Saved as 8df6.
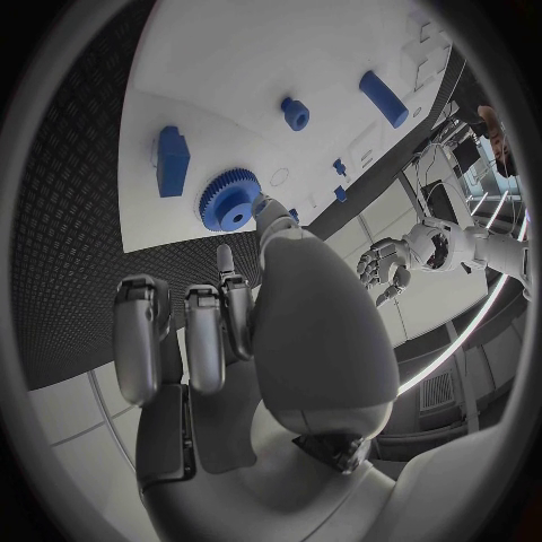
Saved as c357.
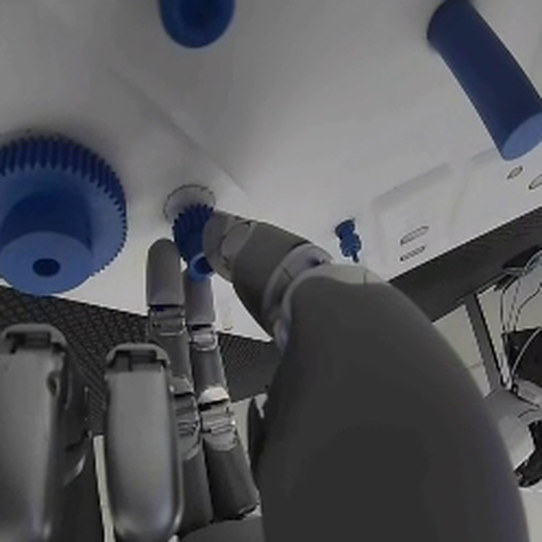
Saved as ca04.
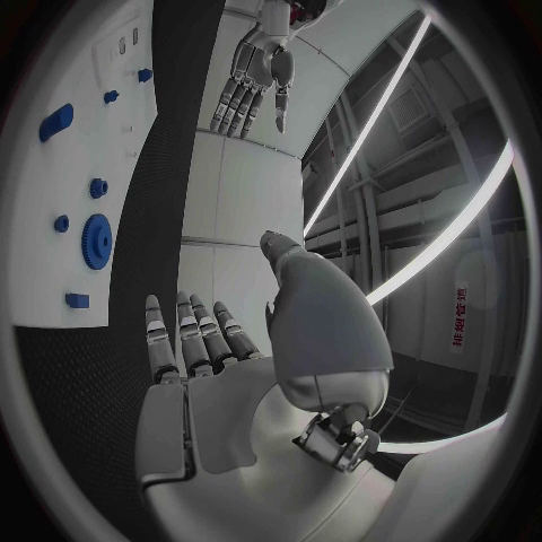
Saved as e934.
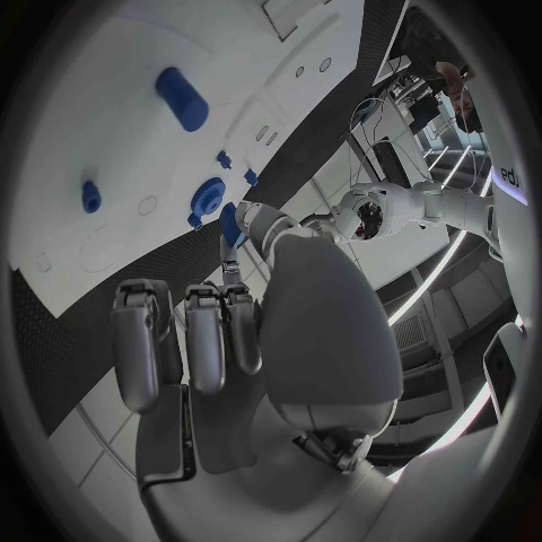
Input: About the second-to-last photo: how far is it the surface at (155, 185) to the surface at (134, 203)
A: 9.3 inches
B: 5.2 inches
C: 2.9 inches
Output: B: 5.2 inches
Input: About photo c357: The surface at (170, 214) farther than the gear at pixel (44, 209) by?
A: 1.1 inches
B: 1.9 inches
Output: B: 1.9 inches
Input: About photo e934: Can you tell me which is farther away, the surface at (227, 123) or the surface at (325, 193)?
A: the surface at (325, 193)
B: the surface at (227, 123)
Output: A: the surface at (325, 193)
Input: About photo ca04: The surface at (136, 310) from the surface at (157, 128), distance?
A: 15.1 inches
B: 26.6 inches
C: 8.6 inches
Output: A: 15.1 inches
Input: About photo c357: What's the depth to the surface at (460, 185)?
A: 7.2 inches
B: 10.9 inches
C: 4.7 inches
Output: A: 7.2 inches
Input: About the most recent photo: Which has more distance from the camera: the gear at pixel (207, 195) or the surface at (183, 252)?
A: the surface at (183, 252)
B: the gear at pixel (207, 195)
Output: A: the surface at (183, 252)
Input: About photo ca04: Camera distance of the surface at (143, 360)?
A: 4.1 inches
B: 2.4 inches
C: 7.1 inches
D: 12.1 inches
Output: D: 12.1 inches
